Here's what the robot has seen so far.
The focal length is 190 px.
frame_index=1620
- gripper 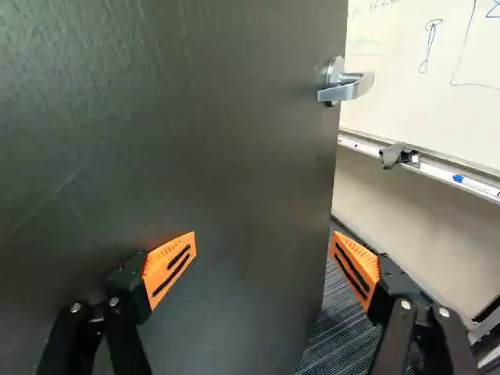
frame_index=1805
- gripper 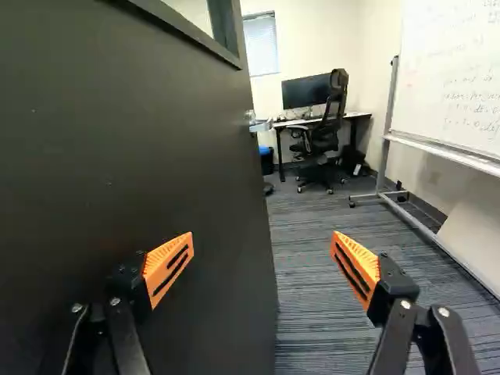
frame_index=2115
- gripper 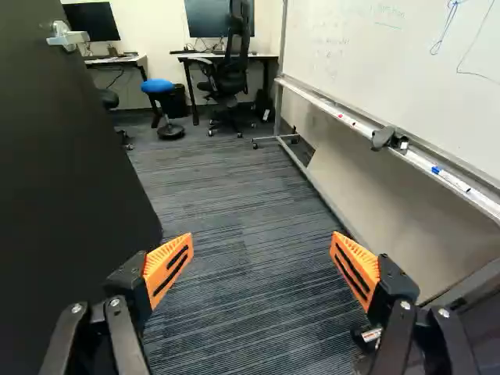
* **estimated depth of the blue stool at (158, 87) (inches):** 74.1
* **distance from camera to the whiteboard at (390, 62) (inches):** 27.1
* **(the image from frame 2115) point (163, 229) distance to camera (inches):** 48.8
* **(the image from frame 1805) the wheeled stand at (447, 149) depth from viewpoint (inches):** 40.9
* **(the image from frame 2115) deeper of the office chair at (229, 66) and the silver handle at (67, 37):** office chair
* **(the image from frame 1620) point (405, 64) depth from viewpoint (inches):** 24.4
